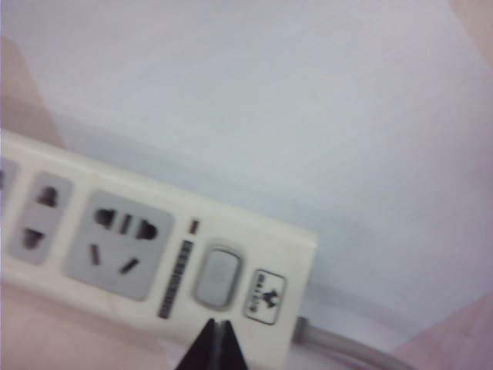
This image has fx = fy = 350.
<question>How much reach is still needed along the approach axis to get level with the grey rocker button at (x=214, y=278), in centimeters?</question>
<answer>3.3</answer>
